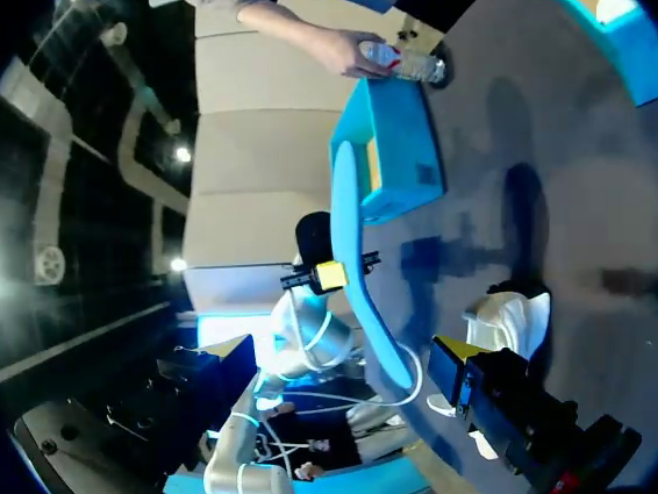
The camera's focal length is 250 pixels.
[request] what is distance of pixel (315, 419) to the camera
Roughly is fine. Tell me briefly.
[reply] It's roughly 1.3m from the lens.
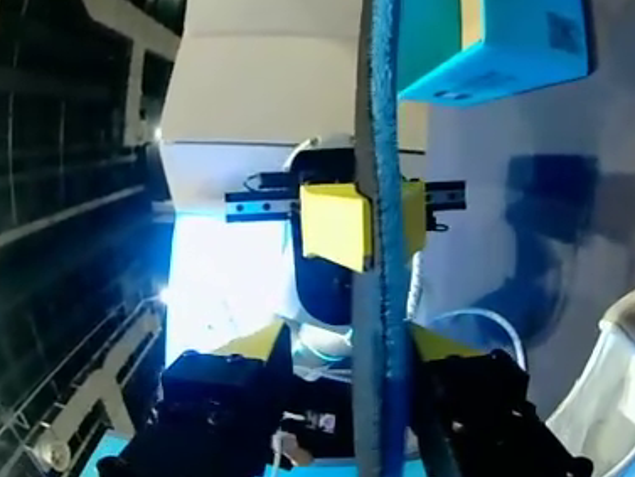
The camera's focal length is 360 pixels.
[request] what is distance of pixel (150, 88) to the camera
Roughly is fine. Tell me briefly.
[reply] It's roughly 5.0m from the lens.
